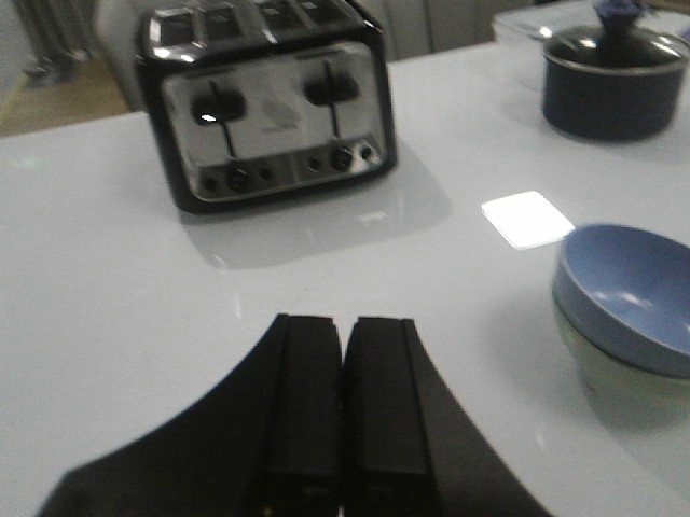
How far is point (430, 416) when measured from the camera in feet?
0.27

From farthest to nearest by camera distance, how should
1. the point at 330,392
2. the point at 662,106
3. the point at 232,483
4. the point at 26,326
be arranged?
the point at 662,106
the point at 26,326
the point at 330,392
the point at 232,483

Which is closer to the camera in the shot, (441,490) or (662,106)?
(441,490)

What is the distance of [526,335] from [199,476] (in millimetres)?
399

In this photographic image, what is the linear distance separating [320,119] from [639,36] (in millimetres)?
432

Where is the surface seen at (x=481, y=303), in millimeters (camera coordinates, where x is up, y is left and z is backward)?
(-59, -117, -458)

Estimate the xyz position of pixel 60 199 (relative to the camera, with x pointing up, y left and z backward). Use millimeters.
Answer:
(44, 358, -670)

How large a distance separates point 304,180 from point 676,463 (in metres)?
0.41

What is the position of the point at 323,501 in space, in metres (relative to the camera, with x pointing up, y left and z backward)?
(-0.036, 0.003, -0.072)

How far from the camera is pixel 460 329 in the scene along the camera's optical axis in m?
0.44

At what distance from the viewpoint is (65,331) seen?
47.5 cm

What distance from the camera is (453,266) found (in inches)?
19.71

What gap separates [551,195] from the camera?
0.58m

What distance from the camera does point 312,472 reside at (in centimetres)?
7.2

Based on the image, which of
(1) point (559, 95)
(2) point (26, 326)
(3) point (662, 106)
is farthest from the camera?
(1) point (559, 95)

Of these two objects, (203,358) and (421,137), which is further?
(421,137)

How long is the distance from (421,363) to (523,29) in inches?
32.57

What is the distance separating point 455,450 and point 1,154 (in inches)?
35.29

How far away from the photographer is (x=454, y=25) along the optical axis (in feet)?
4.60

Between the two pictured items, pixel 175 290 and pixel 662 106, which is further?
pixel 662 106

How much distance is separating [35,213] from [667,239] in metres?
0.67

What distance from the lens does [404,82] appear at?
0.89 meters

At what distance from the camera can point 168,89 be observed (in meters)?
0.51
